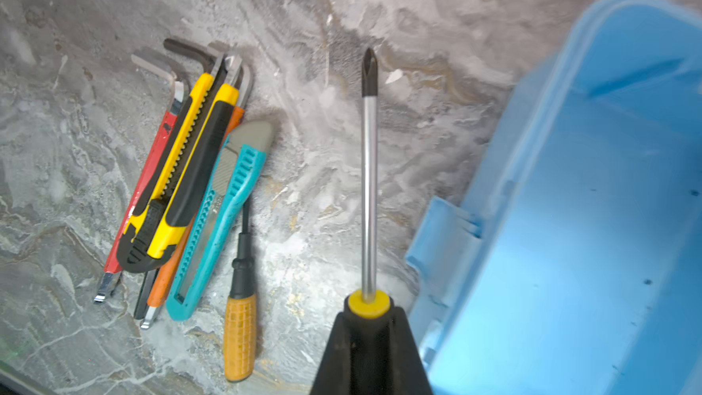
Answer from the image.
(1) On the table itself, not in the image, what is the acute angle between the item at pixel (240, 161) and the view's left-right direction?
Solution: around 63 degrees
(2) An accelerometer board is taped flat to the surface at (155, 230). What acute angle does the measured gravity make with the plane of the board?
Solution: around 87 degrees
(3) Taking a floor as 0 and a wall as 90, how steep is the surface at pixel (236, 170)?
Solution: around 6 degrees
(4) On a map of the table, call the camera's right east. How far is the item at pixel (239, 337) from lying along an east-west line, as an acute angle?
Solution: around 89 degrees
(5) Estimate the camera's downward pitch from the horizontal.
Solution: around 80 degrees
